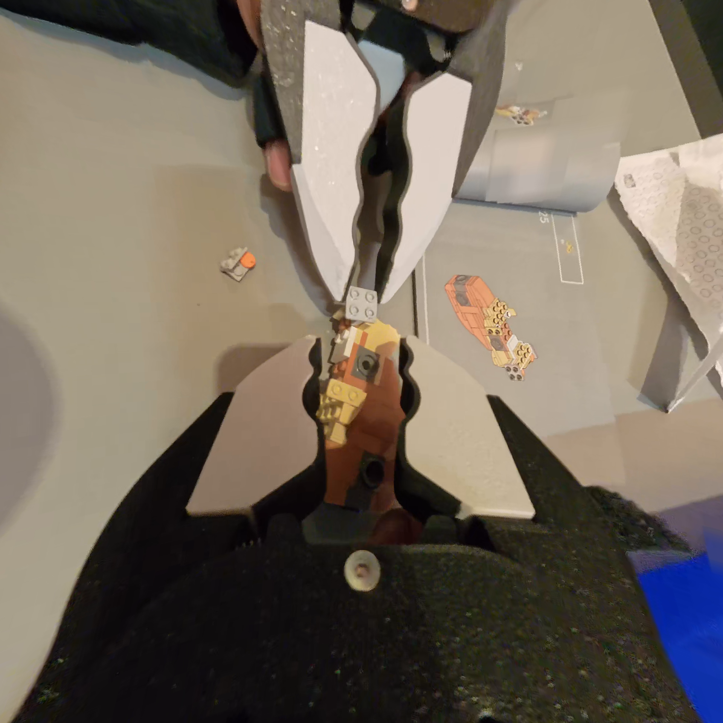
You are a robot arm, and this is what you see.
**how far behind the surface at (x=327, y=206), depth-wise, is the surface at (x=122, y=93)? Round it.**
Looks like 7 centimeters.

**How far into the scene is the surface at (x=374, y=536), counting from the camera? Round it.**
Estimated at 15 centimeters.

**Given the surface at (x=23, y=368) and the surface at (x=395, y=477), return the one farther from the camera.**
It would be the surface at (x=23, y=368).

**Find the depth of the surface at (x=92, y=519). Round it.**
13 centimeters or so.

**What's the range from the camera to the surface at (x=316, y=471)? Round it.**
Close to 7 centimeters.

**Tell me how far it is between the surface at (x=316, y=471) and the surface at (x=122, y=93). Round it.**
roughly 26 centimeters

